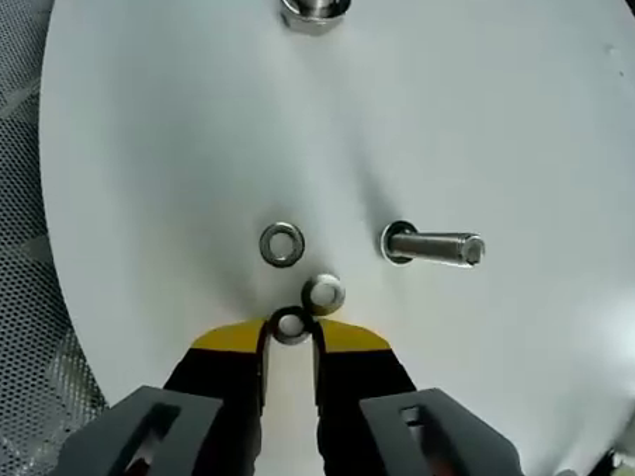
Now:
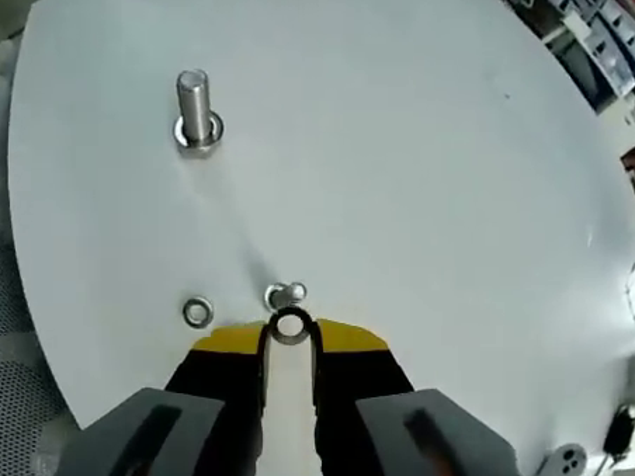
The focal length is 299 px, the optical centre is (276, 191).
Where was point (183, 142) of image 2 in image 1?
[292, 8]
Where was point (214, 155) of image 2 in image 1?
[331, 33]
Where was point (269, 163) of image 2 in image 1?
[400, 61]
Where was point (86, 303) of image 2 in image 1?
[120, 213]
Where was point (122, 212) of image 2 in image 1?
[191, 92]
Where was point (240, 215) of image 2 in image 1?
[360, 118]
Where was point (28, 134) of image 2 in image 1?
[78, 2]
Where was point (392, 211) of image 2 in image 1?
[526, 162]
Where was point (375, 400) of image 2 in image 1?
on the gripper
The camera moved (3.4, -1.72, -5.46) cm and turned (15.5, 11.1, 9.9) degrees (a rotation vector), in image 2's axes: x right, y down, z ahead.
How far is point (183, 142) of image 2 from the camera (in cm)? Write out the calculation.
Match in image 1: (292, 8)
Lens distortion: too large to triangulate
Depth by eye ≈ 20.1 cm
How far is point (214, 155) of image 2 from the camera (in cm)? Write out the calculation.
Match in image 1: (331, 33)
Lens distortion: too large to triangulate
Depth by eye ≈ 22.0 cm
